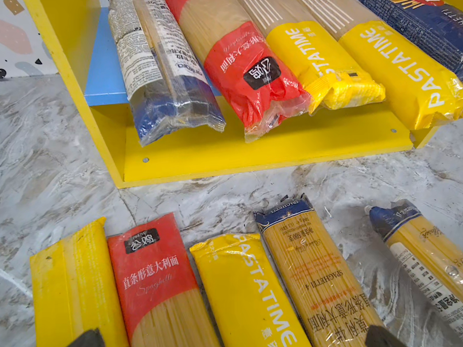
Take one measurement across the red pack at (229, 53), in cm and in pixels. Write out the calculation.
Physical size ≈ 6.5 cm
Opposite edges: (205, 69), (261, 34)
Size in pixels = √((261 − 205)² + (69 − 34)²) = 66 px
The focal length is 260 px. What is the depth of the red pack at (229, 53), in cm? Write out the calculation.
Depth = focal length × physical size / size in pixels = 260 × 6.5 / 66 = 25.6 cm
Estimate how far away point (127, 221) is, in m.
0.354
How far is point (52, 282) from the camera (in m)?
0.280
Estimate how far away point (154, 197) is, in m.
0.376
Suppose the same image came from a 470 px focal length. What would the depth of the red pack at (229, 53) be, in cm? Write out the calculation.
Depth = focal length × physical size / size in pixels = 470 × 6.5 / 66 = 46.3 cm
